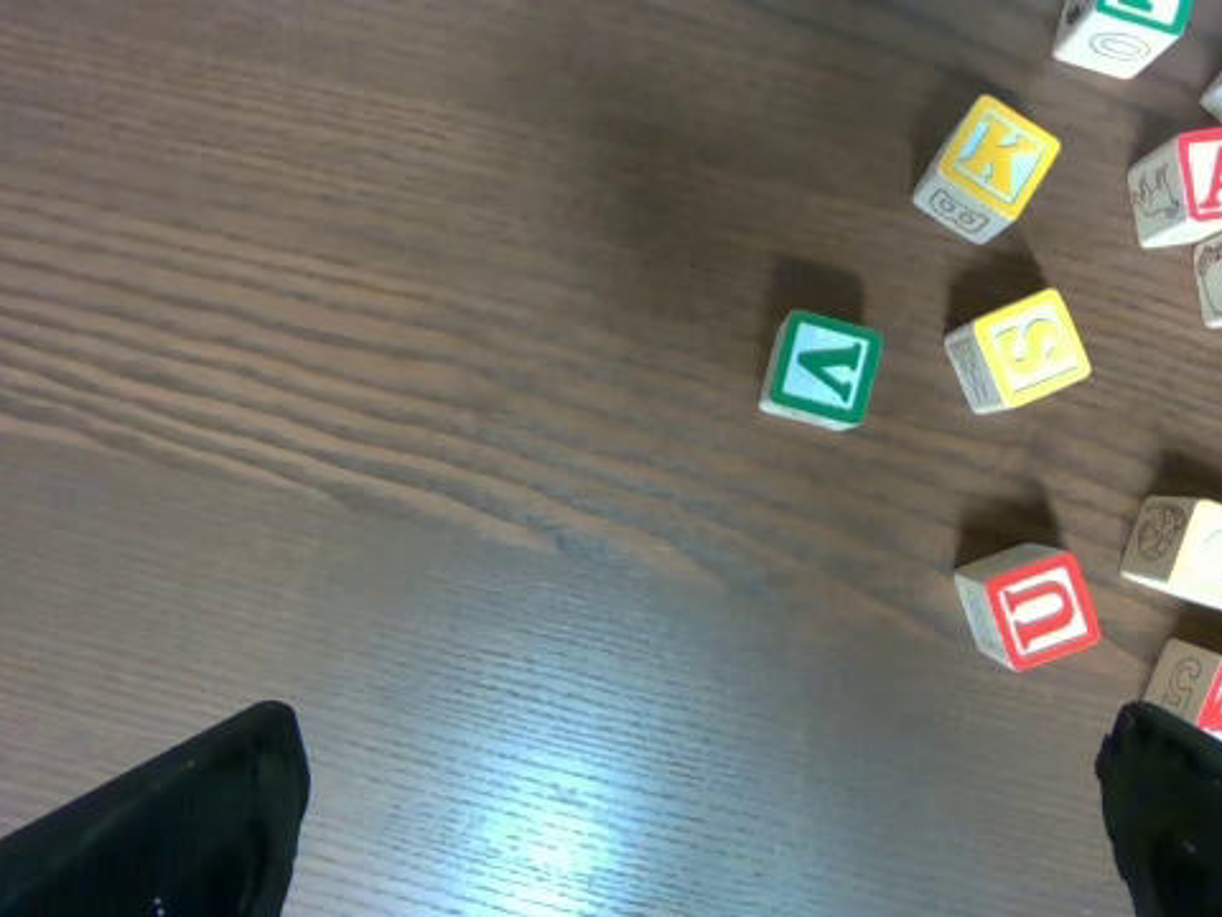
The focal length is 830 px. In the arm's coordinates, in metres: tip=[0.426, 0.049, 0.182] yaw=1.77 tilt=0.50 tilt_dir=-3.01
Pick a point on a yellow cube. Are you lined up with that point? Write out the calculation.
Yellow cube: pixel (1014, 352)
Where the gripper would land: (673, 584)
Gap right in the image ≈ 0.106 m
Gap up in the image ≈ 0.076 m
Image right, in the arm's axes = (cos(yaw), sin(yaw)) = (cos(1.77), sin(1.77)) = (-0.198, 0.980)
Image up, in the arm's axes = (-sin(yaw), cos(yaw)) = (-0.980, -0.198)
Move = gap right × image right + gap up × image up = 0.106 × (-0.198, 0.980) + 0.076 × (-0.980, -0.198) = (-0.095, 0.089) m
Goal = tip + move = (0.426, 0.049) + (-0.095, 0.089) = (0.331, 0.138) m
Distance to move = √((-0.095)² + 0.089²) = 0.130 m
Lined up (within 0.02 m)? 0.130 ≥ 0.02, so no
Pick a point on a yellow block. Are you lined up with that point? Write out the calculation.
Yellow block: pixel (999, 156)
Where the gripper would land: (673, 584)
Gap right in the image ≈ 0.101 m
Gap up in the image ≈ 0.139 m
Image right, in the arm's axes = (cos(yaw), sin(yaw)) = (cos(1.77), sin(1.77)) = (-0.198, 0.980)
Image up, in the arm's axes = (-sin(yaw), cos(yaw)) = (-0.980, -0.198)
Move = gap right × image right + gap up × image up = 0.101 × (-0.198, 0.980) + 0.139 × (-0.980, -0.198) = (-0.156, 0.071) m
Goal = tip + move = (0.426, 0.049) + (-0.156, 0.071) = (0.270, 0.120) m
Distance to move = √((-0.156)² + 0.071²) = 0.171 m
Lined up (within 0.02 m)? 0.171 ≥ 0.02, so no
